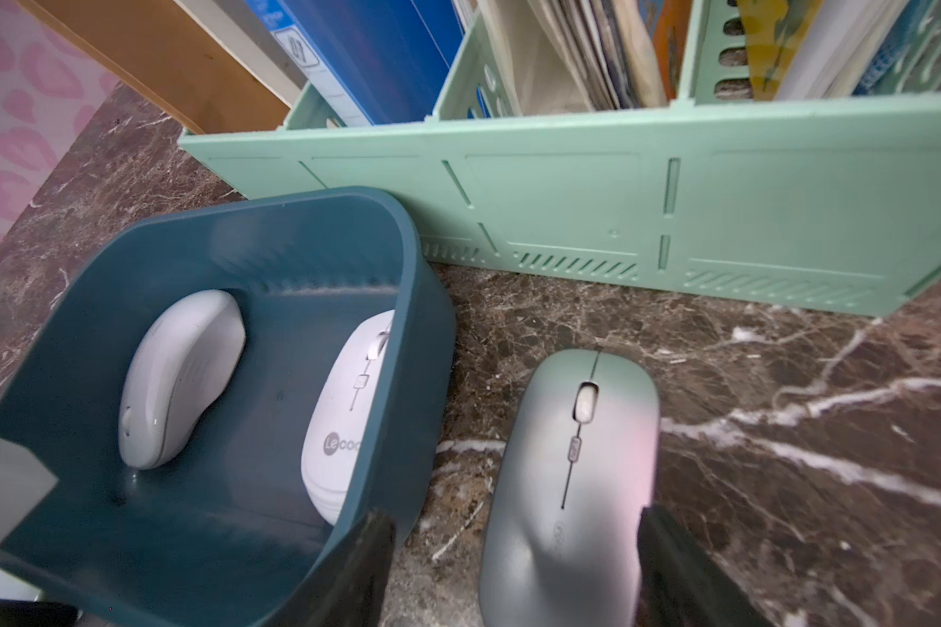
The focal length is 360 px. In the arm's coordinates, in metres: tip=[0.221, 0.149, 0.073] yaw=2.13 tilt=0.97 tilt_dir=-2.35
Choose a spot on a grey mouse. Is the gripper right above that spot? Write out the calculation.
Grey mouse: at (574, 474)
Where the gripper would land: (546, 528)
Error right in the image ≈ 0.011 m
Error up in the image ≈ 0.016 m
Image right, in the arm's axes = (cos(yaw), sin(yaw)) = (cos(2.13), sin(2.13)) = (-0.531, 0.848)
Image up, in the arm's axes = (-sin(yaw), cos(yaw)) = (-0.848, -0.531)
Move = error right × image right + error up × image up = 0.011 × (-0.531, 0.848) + 0.016 × (-0.848, -0.531) = (-0.019, 0.001) m
Goal = tip + move = (0.221, 0.149) + (-0.019, 0.001) = (0.202, 0.150) m
Length of the move = √((-0.019)² + 0.001²) = 0.019 m
Lined up (within 0.02 m)? 0.019 < 0.02, so yes
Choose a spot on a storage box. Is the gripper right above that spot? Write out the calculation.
Storage box: at (165, 547)
Where the gripper would land: (546, 528)
Error right in the image ≈ -0.186 m
Error up in the image ≈ -0.010 m
Image right, in the arm's axes = (cos(yaw), sin(yaw)) = (cos(2.13), sin(2.13)) = (-0.531, 0.848)
Image up, in the arm's axes = (-sin(yaw), cos(yaw)) = (-0.848, -0.531)
Move = error right × image right + error up × image up = -0.186 × (-0.531, 0.848) + (-0.010) × (-0.848, -0.531) = (0.107, -0.152) m
Goal = tip + move = (0.221, 0.149) + (0.107, -0.152) = (0.328, -0.003) m
Length of the move = √(0.107² + (-0.152)²) = 0.186 m
Lined up (within 0.02 m)? 0.186 ≥ 0.02, so no
